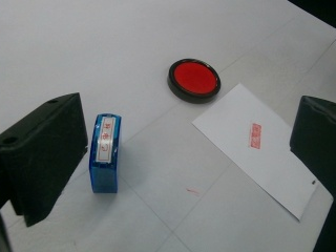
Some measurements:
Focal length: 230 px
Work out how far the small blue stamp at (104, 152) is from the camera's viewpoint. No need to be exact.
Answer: About 6in.
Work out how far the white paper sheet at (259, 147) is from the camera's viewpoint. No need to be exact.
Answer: About 10in.
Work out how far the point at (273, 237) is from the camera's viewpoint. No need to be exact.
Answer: About 8in.
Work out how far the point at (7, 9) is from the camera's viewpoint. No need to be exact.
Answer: About 12in.
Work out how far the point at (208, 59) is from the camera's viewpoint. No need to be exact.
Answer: About 13in.
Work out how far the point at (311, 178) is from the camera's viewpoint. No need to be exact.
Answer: About 10in.
